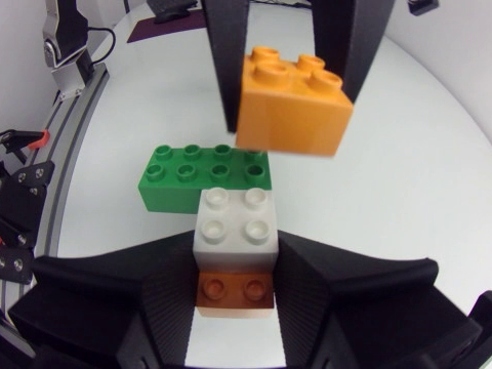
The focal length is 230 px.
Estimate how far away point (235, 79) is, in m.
0.062
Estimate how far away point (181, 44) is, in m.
0.497
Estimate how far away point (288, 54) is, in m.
0.454
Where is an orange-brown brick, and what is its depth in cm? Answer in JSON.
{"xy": [296, 107], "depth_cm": 5.6}
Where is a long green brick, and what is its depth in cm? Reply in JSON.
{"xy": [190, 169], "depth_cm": 11.4}
